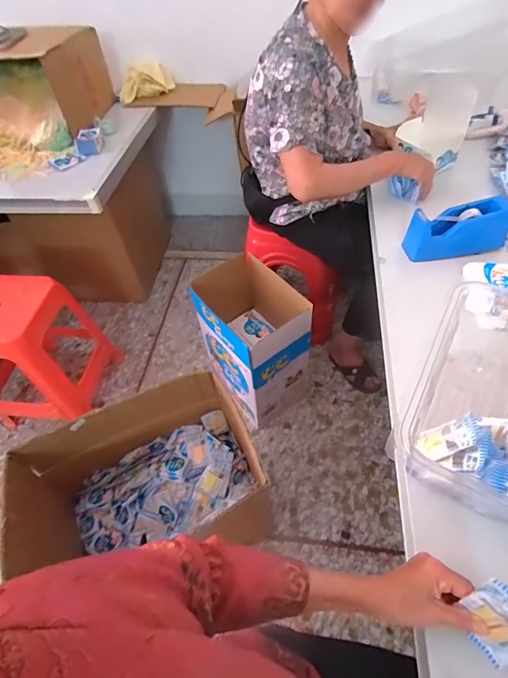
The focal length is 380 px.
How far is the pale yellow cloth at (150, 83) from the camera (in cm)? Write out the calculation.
Edges: (119, 94), (173, 78)
Real size ~ 23.3 cm
Size in pixels = sqrt((173 - 119)**2 + (94 - 78)**2) = 56 px
Distance = focal length * real size / size in pixels = 380 * 23.3 / 56 = 158.1 cm
